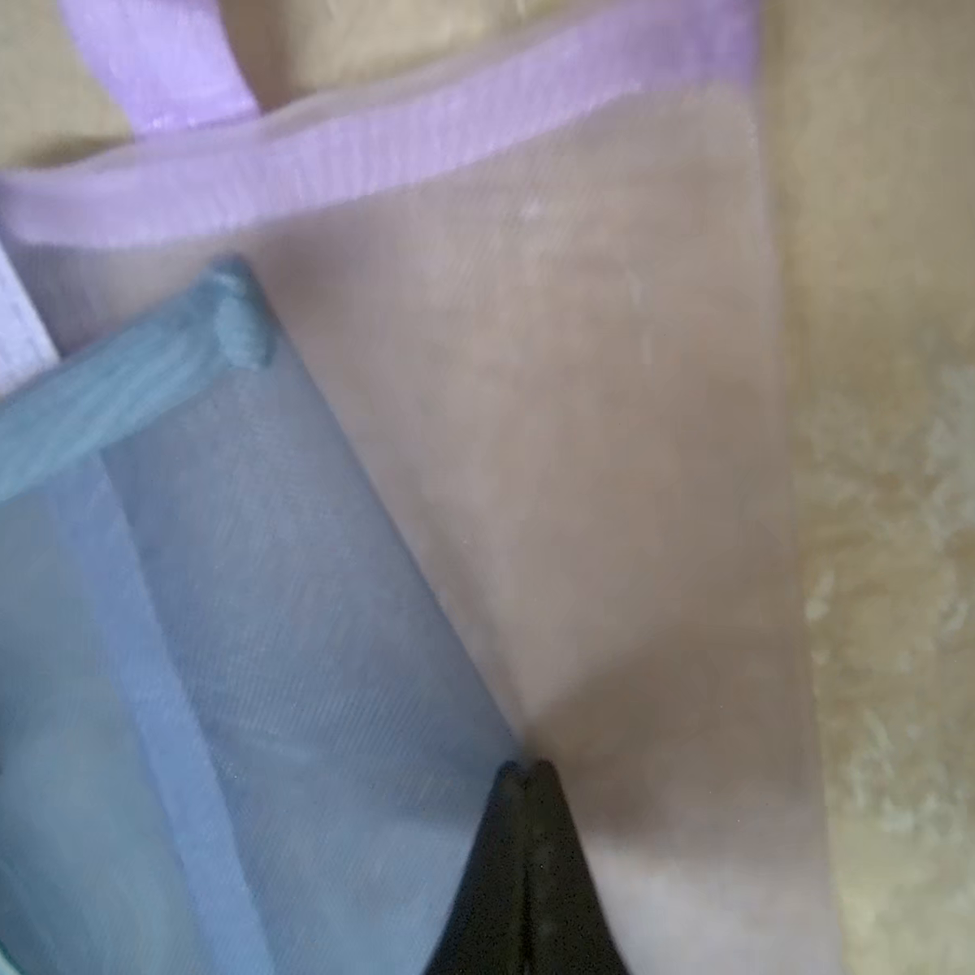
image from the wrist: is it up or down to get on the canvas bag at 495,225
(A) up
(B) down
(A) up

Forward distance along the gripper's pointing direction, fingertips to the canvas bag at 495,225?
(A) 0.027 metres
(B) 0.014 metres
(A) 0.027 metres

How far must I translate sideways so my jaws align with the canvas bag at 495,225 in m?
Left by 0.005 metres.

